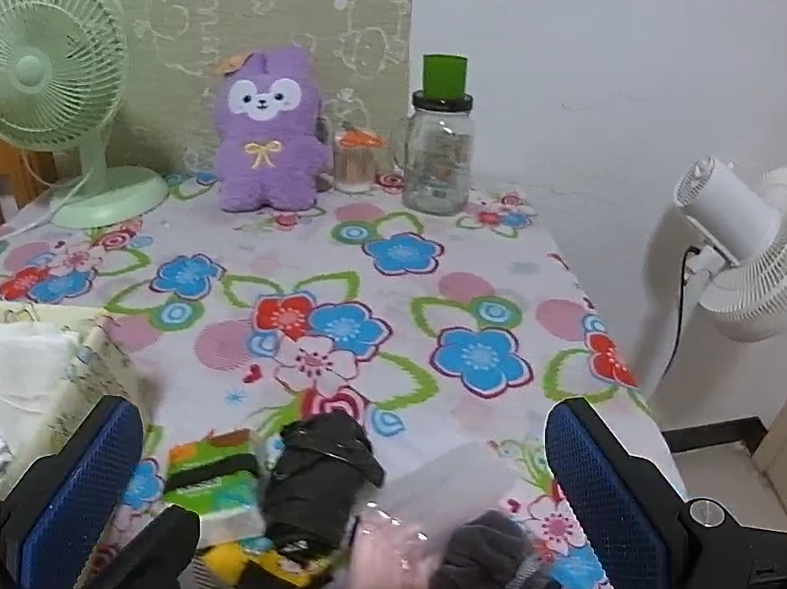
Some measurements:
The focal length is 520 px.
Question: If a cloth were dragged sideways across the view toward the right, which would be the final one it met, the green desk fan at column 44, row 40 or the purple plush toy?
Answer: The purple plush toy

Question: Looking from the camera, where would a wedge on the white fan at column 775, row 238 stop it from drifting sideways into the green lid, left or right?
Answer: Left

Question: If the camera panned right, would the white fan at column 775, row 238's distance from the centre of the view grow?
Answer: No

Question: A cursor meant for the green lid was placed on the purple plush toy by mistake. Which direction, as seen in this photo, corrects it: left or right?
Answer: Right

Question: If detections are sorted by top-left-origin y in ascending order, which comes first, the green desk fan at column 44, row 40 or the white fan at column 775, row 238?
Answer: The green desk fan

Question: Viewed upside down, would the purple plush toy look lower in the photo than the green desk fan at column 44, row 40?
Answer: No

